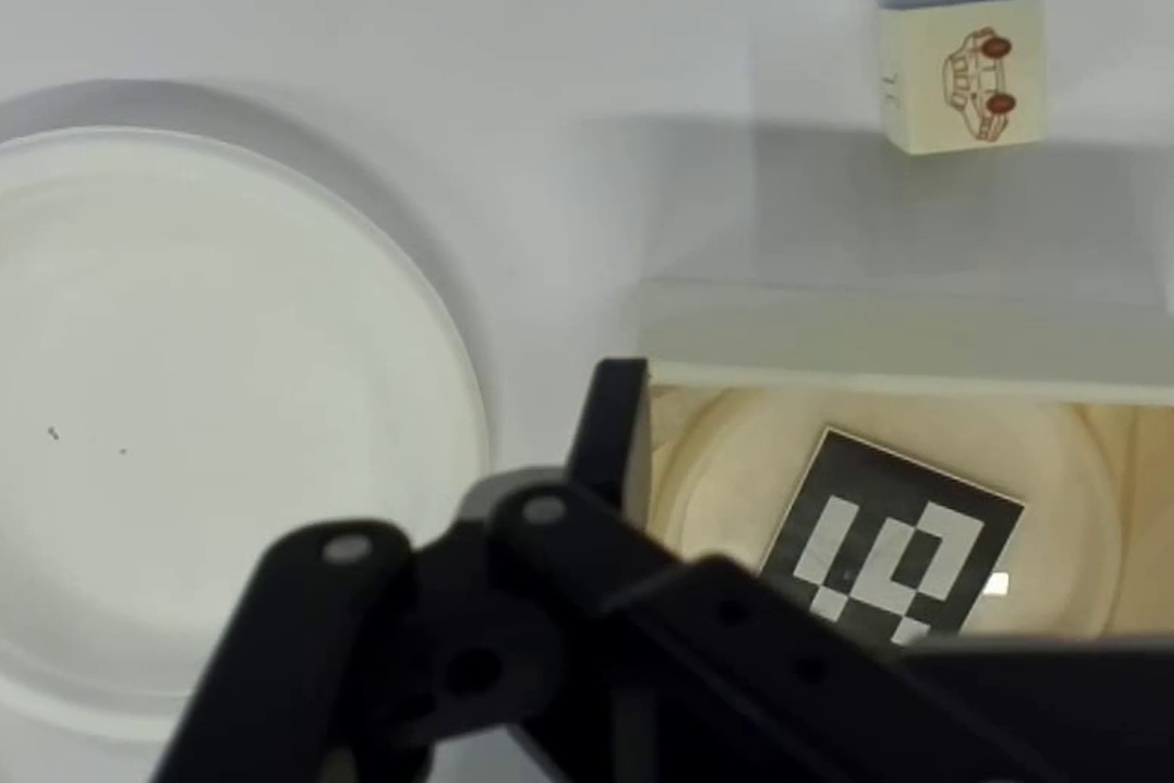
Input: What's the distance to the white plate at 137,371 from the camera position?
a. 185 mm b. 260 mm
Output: b. 260 mm
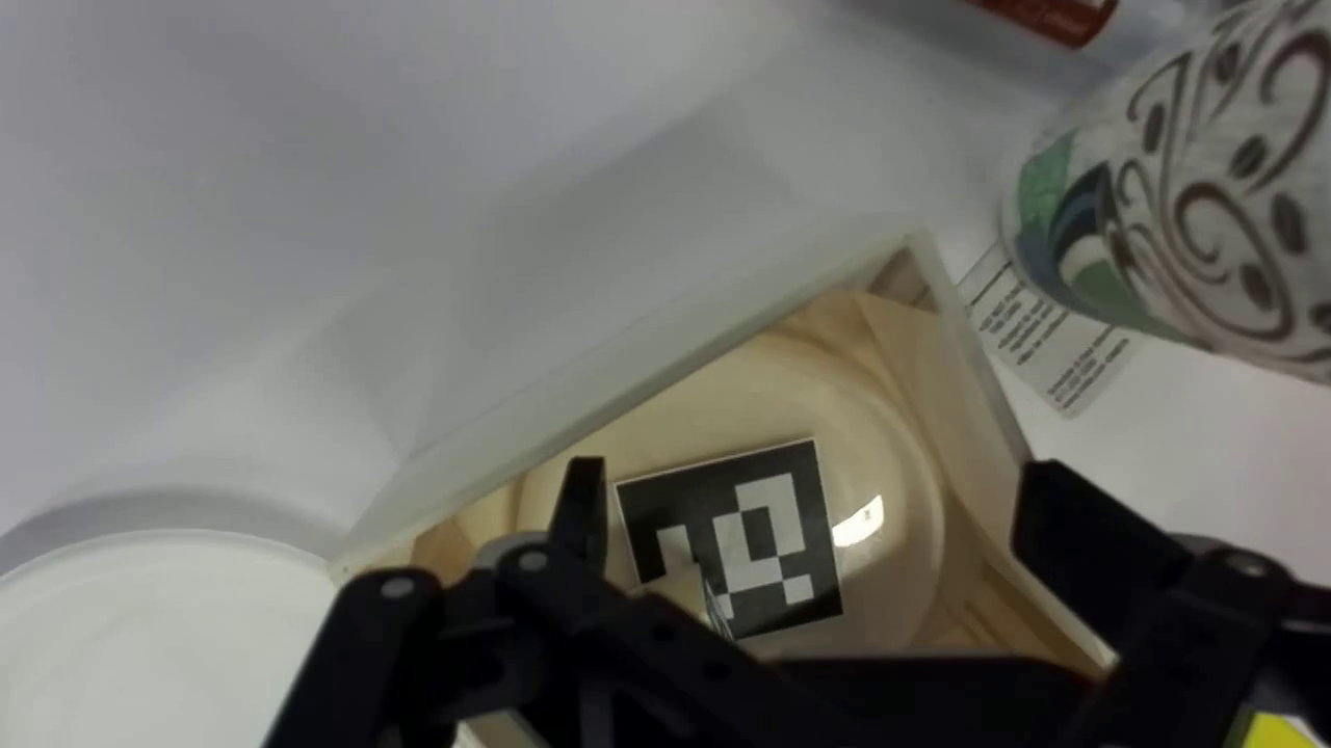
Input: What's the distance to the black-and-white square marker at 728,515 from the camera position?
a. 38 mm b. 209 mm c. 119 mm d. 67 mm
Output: b. 209 mm
